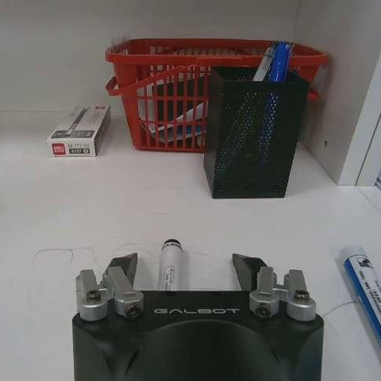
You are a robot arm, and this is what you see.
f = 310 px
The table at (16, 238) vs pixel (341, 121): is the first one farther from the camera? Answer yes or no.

No

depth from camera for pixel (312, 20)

16.2 in

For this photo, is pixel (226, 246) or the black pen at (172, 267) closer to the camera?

The black pen at (172, 267)

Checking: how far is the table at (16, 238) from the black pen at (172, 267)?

5.2 in

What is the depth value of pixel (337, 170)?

13.2 in

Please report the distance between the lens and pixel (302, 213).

11.3 in

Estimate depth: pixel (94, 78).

19.5 in

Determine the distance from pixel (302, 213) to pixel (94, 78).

15.3 in

